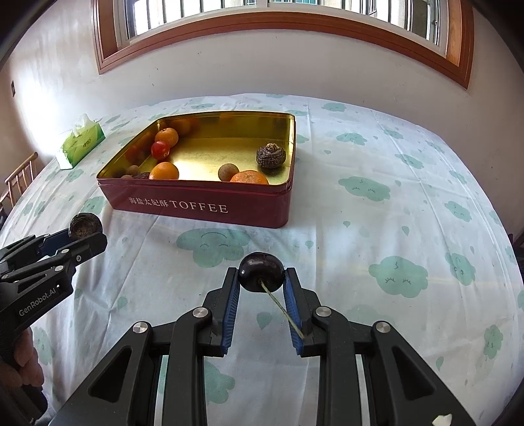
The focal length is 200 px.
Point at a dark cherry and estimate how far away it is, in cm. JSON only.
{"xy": [261, 271], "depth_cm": 11.1}
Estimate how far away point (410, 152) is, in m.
0.31
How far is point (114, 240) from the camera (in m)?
0.18
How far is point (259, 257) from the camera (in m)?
0.12
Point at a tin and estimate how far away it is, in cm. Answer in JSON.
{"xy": [196, 205], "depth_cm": 18.3}
